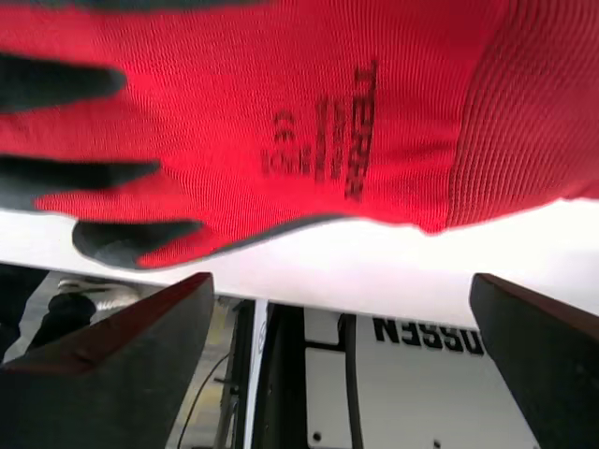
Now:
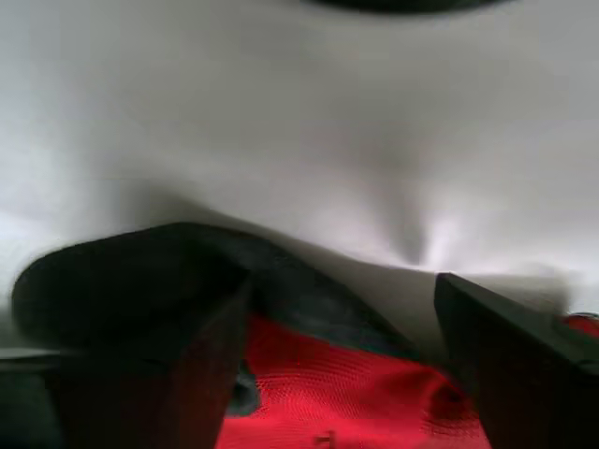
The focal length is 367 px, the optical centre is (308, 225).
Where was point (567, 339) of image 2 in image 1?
on the gripper
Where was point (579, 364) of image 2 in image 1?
on the gripper
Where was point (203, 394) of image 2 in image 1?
on the gripper
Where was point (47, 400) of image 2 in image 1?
on the gripper
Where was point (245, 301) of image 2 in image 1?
on the gripper
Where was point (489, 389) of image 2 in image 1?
on the gripper
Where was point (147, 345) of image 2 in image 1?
on the gripper
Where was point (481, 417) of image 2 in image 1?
on the gripper
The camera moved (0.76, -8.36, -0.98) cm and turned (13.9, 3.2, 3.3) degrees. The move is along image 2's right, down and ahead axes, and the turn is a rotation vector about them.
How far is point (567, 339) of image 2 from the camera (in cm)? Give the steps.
In image 1: it moves with the camera, so can't triangulate
Estimated depth ≈ 6.5 cm
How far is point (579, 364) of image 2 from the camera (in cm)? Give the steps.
In image 1: it moves with the camera, so can't triangulate
Estimated depth ≈ 5.7 cm
